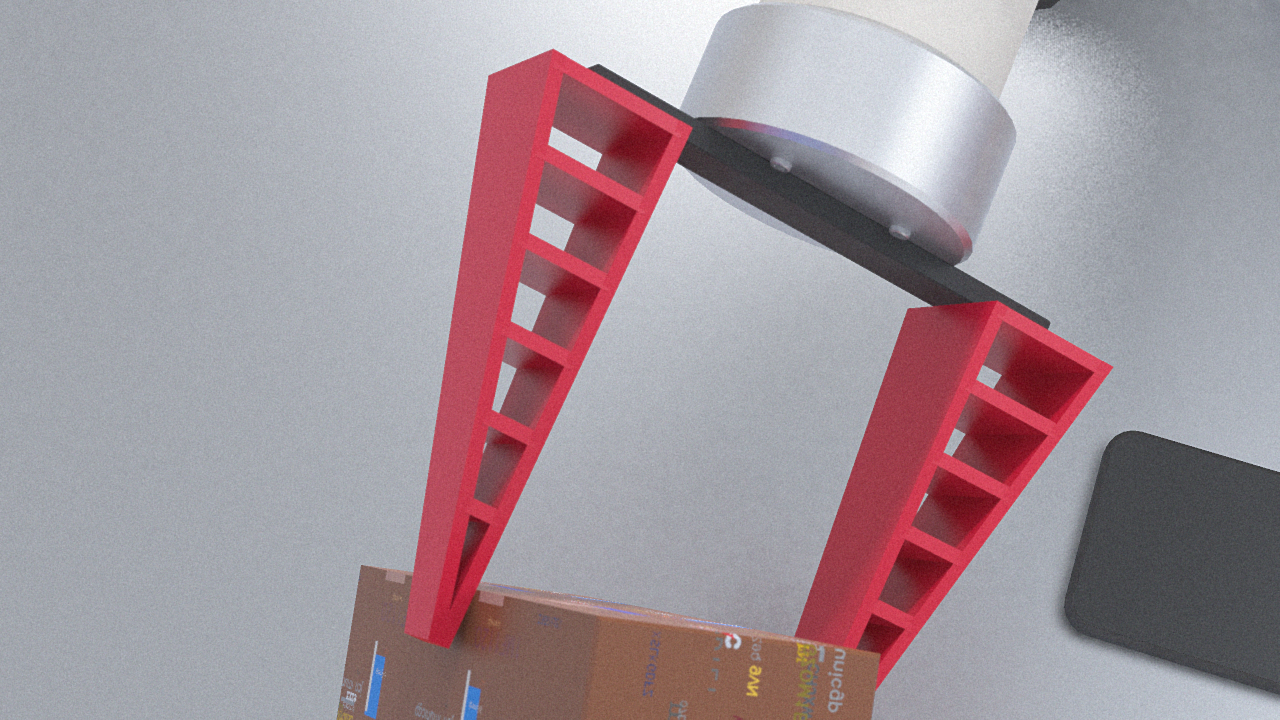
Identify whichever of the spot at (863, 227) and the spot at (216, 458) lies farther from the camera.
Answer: The spot at (216, 458).
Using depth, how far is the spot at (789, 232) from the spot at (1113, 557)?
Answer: Roughly 22.9 centimeters.
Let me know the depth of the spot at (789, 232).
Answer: Roughly 54.1 centimeters.
